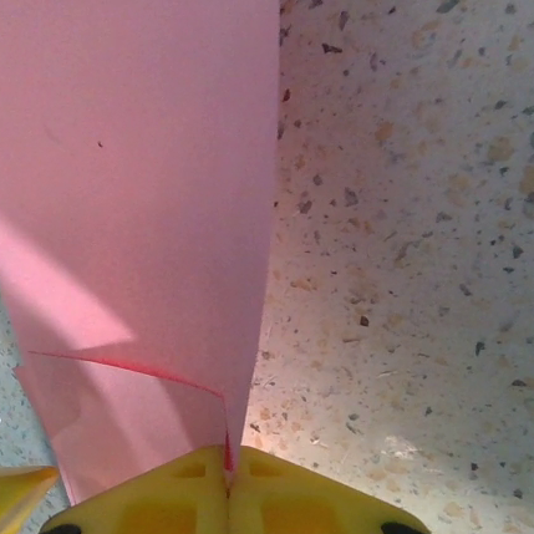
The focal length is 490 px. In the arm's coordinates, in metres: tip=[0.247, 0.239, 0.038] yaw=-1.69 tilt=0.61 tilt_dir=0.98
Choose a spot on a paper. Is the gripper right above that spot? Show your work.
Paper: pixel (111, 112)
Where the gripper would land: (291, 416)
Error right in the picture ≈ -0.046 m
Error up in the picture ≈ 0.072 m
Picture right, in the arm's axes = (cos(yaw), sin(yaw)) = (cos(-1.69), sin(-1.69)) = (-0.119, -0.993)
Picture up, in the arm's axes = (-sin(yaw), cos(yaw)) = (0.993, -0.119)
Move = error right × picture right + error up × picture up = -0.046 × (-0.119, -0.993) + 0.072 × (0.993, -0.119) = (0.077, 0.037) m
Target = tip + move = (0.247, 0.239) + (0.077, 0.037) = (0.324, 0.276) m
Length of the move = √(0.077² + 0.037²) = 0.085 m
Lined up (within 0.02 m)? 0.085 ≥ 0.02, so no
